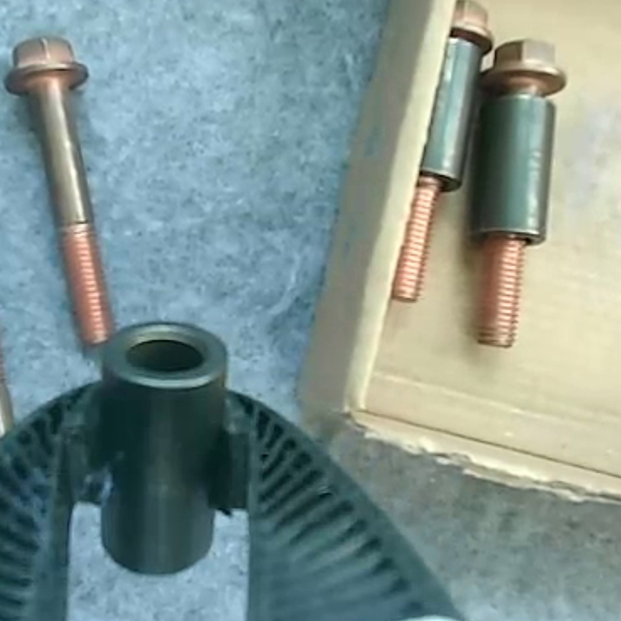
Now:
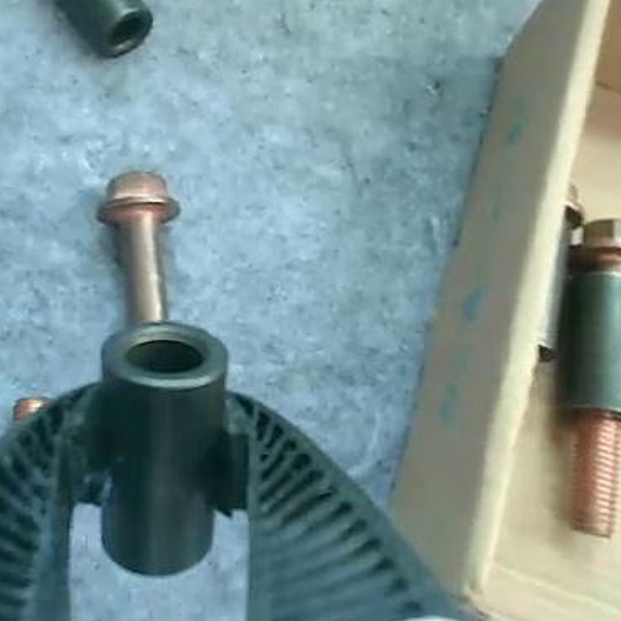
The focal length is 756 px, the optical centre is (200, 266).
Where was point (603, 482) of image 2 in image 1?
[504, 298]
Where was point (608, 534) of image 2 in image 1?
[509, 344]
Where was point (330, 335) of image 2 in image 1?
[248, 184]
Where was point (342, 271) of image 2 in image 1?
[258, 120]
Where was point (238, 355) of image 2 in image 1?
[158, 212]
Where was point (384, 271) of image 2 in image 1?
[300, 114]
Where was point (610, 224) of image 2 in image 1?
[519, 46]
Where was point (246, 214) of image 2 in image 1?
[158, 70]
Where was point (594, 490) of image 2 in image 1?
[496, 307]
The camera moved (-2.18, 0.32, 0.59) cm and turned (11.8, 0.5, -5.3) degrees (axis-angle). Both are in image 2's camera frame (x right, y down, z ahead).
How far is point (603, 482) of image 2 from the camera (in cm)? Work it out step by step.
Match in image 1: (504, 298)
Lens distortion: small
With the camera's turn undone = (504, 298) rotated by (-11.8, -0.5, 5.3) degrees = (495, 486)
Parallax in x = 495 - 603 = -108 px
Pixels from centre = 495 - 200 = 295 px
Depth = (focal length * move right - pixels from centre * move ahead) / parallax = (756 * (-2.18) - 295 * 0.59) / (-108) = (-1648.08 - 174.05) / (-108) = -1822.13 / (-108) = 16.9 cm
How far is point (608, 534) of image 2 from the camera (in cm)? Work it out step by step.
Match in image 1: (509, 344)
Lens distortion: small
With the camera's turn undone = (509, 344) rotated by (-11.8, -0.5, 5.3) degrees = (500, 536)
Parallax in x = 500 - 608 = -108 px
Pixels from centre = 500 - 200 = 300 px
Depth = (focal length * move right - pixels from centre * move ahead) / parallax = (756 * (-2.18) - 300 * 0.59) / (-108) = (-1648.08 - 177) / (-108) = -1825.08 / (-108) = 16.9 cm
